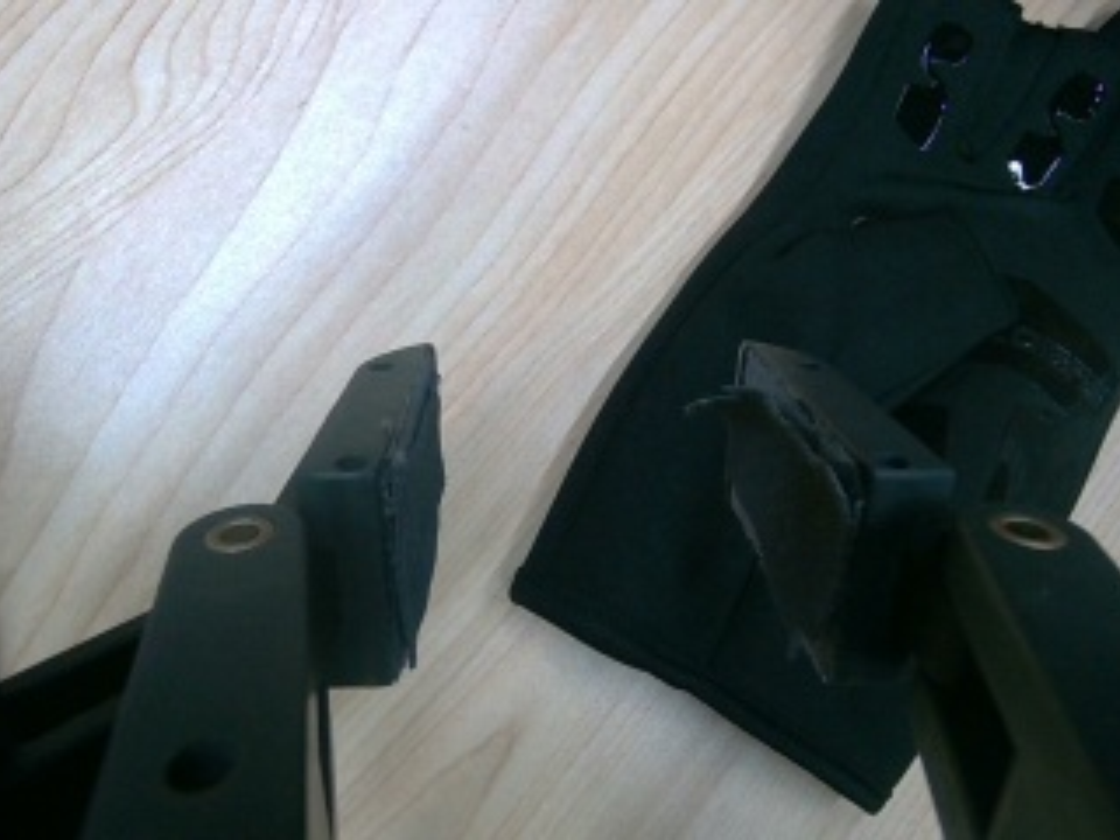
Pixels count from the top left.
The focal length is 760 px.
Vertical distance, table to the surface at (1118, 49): 1.7 cm
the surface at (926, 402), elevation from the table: 1.7 cm
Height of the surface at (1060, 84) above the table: 1.7 cm
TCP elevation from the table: 6.2 cm
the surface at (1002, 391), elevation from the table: 1.9 cm
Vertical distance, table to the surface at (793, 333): 1.6 cm
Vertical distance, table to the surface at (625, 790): 0.0 cm
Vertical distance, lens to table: 16.6 cm
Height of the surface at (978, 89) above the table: 1.7 cm
